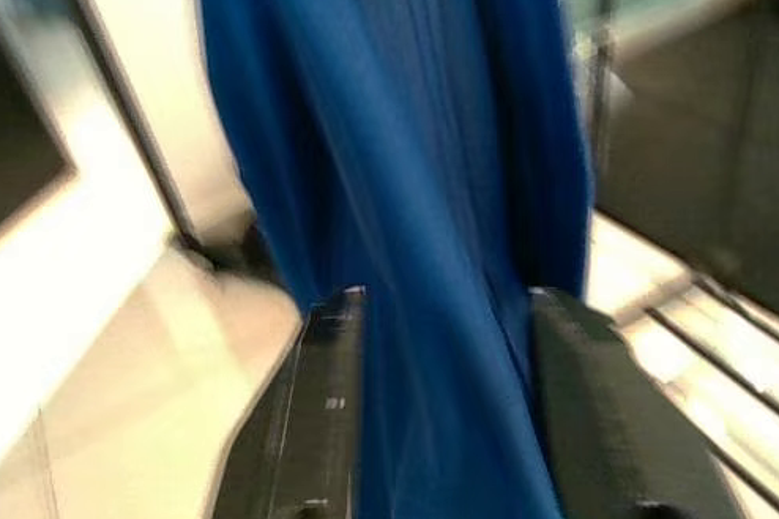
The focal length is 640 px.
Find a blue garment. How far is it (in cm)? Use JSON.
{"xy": [401, 175], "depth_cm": 9.1}
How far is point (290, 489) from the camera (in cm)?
6.7
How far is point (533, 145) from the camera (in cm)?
12.1
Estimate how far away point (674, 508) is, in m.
0.064
